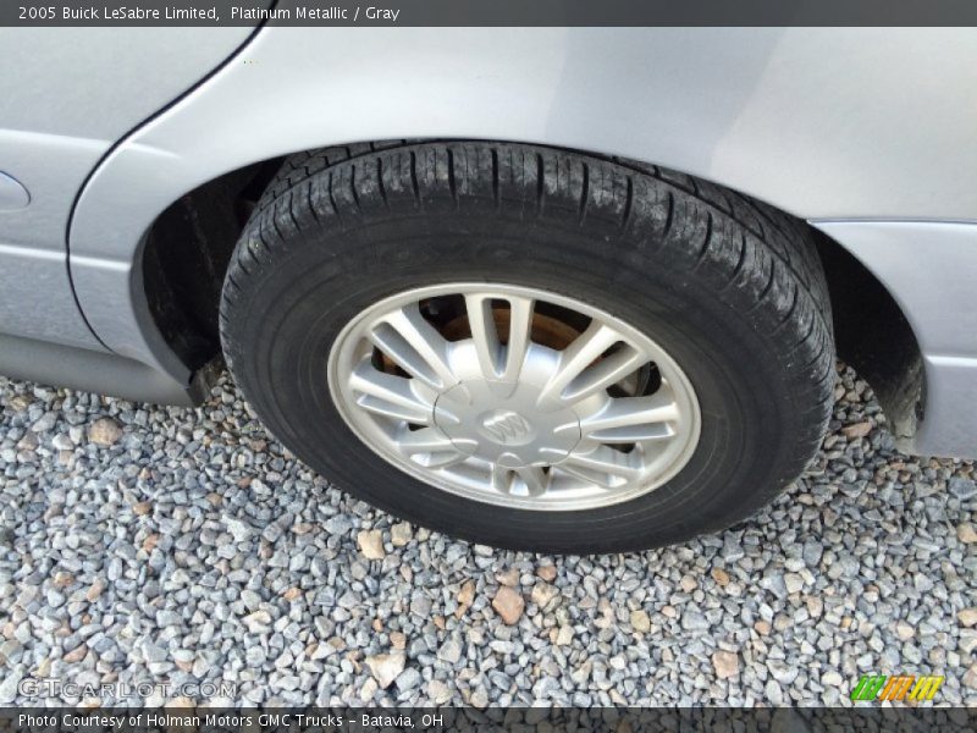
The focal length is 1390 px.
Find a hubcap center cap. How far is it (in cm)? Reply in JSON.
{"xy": [506, 424], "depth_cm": 152.5}
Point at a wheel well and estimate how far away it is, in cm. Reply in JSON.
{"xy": [238, 192], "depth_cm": 150.4}
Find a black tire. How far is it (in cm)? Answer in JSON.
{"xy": [553, 244], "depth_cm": 132.0}
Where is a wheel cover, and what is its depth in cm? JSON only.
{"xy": [515, 396], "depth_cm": 149.1}
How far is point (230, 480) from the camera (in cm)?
176.8
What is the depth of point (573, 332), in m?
1.460
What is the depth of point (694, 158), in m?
1.254
